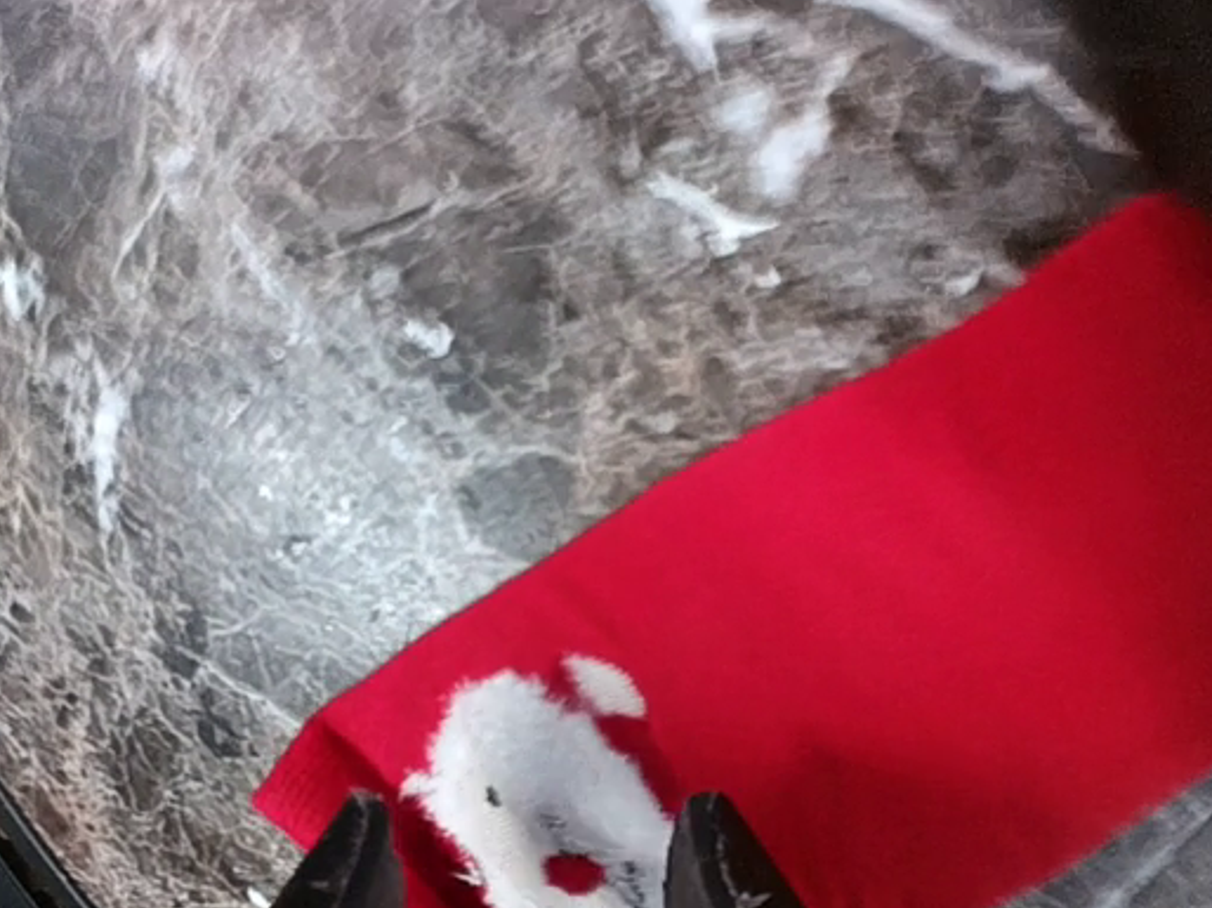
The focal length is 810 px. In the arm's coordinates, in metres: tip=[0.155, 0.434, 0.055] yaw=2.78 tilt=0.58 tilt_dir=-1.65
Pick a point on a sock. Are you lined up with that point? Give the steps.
Sock: at (977, 604)
Where the gripper would land: (580, 744)
Gap right in the image ≈ 0.055 m
Gap up in the image ≈ 0.022 m
Image right, in the arm's axes = (cos(yaw), sin(yaw)) = (cos(2.78), sin(2.78)) = (-0.935, 0.354)
Image up, in the arm's axes = (-sin(yaw), cos(yaw)) = (-0.354, -0.935)
Move = gap right * image right + gap up * image up = 0.055 * (-0.935, 0.354) + 0.022 * (-0.354, -0.935) = (-0.059, -0.001) m
Target = tip + move = (0.155, 0.434) + (-0.059, -0.001) = (0.096, 0.433) m
Distance to move = sqrt((-0.059)^2 + (-0.001)^2) = 0.059 m
Lined up (within 0.02 m)? 0.059 >= 0.02, so no
